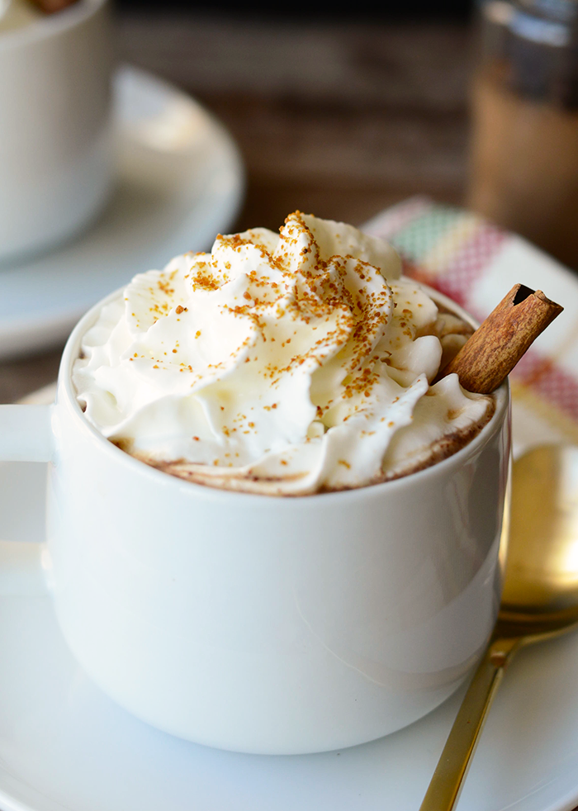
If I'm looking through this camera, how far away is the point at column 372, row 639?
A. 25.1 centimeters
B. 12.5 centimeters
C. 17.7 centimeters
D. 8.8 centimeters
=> A. 25.1 centimeters
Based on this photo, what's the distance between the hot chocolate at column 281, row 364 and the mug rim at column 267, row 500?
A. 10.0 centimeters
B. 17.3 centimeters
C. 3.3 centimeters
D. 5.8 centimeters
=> C. 3.3 centimeters
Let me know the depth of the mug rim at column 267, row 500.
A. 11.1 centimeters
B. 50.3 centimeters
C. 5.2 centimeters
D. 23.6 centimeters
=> D. 23.6 centimeters
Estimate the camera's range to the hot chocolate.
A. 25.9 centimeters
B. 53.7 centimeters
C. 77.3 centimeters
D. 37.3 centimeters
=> A. 25.9 centimeters
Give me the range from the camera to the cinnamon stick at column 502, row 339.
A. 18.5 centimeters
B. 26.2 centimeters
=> B. 26.2 centimeters
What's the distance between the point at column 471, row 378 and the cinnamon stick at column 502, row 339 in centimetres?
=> 1.0 centimeters
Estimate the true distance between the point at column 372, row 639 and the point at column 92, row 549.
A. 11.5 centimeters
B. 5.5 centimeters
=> B. 5.5 centimeters
